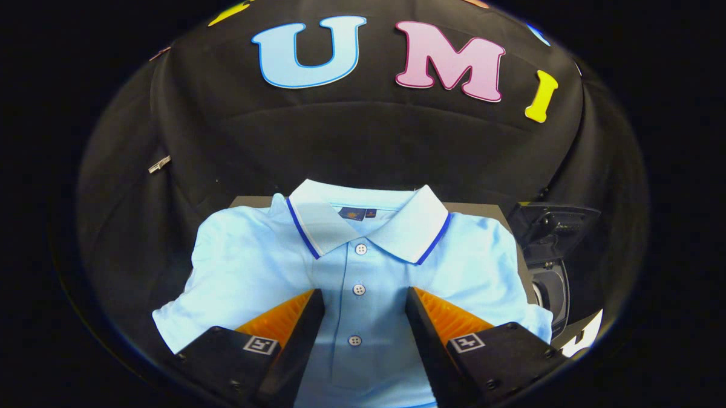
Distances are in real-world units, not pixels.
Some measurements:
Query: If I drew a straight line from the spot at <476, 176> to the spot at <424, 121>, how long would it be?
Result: About 37.4cm apart.
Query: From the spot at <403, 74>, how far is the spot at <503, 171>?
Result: Around 63.2cm.
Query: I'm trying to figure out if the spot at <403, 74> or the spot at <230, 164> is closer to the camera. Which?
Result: I'd say the spot at <403, 74>.
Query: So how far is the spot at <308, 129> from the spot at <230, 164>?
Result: Just about 37.6cm.
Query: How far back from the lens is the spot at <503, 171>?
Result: Estimated at 69.8cm.
